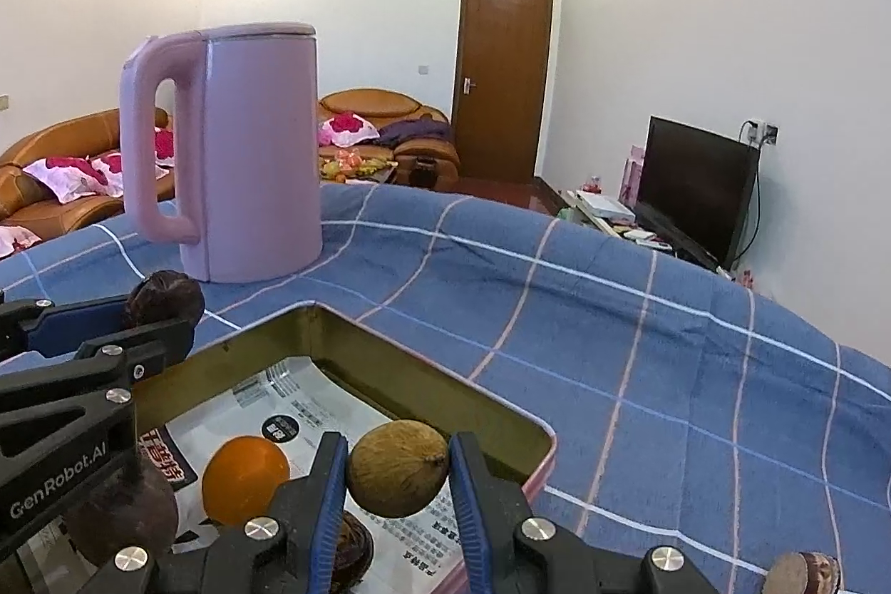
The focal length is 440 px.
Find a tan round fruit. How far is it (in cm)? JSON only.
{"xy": [398, 468], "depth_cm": 10.8}
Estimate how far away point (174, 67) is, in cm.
24.1
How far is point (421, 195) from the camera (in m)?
0.392
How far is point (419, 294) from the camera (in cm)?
33.8
